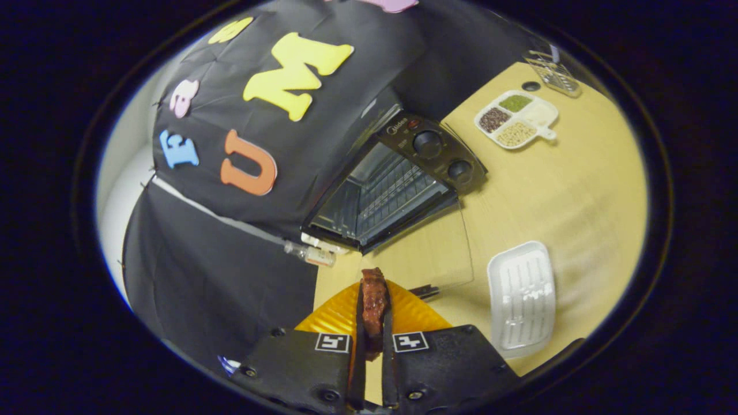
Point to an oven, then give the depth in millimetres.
<391, 185>, 435 mm
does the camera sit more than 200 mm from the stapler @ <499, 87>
Not found.
